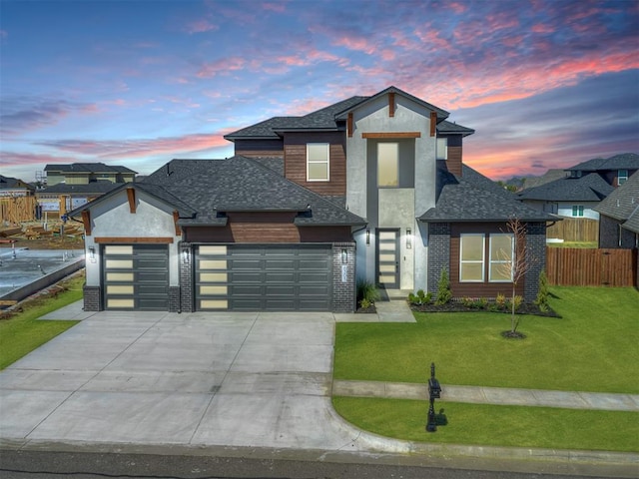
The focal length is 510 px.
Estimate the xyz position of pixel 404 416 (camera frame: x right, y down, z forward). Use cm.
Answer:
(167, 347, 993)

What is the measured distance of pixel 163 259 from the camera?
60.7 feet

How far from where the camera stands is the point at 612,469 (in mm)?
8336

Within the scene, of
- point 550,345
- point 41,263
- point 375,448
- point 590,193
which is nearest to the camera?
point 375,448

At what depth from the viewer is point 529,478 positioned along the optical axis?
8062 mm

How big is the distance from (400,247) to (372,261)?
1.26 meters

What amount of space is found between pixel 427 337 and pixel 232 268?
293 inches

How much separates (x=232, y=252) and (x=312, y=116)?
771cm

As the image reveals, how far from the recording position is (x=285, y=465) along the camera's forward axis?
8.40m

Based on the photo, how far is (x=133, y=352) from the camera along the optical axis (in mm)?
14078

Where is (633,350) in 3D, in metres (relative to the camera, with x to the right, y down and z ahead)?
(8.83, 3.13, 14.27)

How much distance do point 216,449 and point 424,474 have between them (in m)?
3.59

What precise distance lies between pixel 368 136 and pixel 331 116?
3031 mm

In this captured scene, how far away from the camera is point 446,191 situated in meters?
21.2

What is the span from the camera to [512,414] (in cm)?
1005

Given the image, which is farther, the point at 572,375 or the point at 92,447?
the point at 572,375

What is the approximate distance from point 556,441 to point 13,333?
50.7ft

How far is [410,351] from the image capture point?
14.0 metres

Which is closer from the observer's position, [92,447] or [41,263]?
[92,447]

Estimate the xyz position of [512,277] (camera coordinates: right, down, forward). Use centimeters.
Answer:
(648, 129, 1702)

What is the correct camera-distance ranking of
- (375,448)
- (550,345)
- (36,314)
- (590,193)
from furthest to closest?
(590,193) → (36,314) → (550,345) → (375,448)

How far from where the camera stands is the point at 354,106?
63.6ft

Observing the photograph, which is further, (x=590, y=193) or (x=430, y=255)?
(x=590, y=193)
